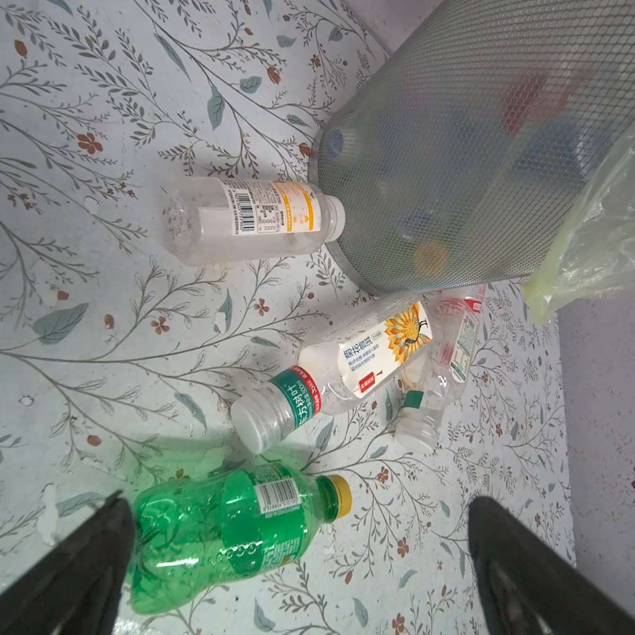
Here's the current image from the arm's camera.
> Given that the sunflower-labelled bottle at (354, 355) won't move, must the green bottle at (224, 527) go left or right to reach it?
right
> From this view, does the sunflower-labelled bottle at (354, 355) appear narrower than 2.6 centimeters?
nope
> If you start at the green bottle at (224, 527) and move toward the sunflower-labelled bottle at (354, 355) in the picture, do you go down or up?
up
